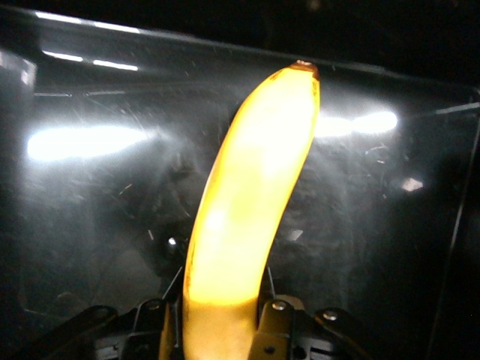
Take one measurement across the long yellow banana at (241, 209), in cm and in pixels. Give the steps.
Real size ≈ 3.2 cm
Endpoints: (202, 198), (279, 220)
Apparent size = √((279 - 202)² + (220 - 198)²) = 80 px
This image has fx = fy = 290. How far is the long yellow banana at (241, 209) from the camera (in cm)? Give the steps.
Distance from the camera = focal length × real size / apparent size = 290 × 3.2 / 80 = 11.6 cm
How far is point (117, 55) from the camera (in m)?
0.148
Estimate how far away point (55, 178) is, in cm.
15.3
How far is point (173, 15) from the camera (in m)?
0.132
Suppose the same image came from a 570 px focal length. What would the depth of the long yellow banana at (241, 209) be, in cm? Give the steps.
Distance from the camera = focal length × real size / apparent size = 570 × 3.2 / 80 = 22.8 cm
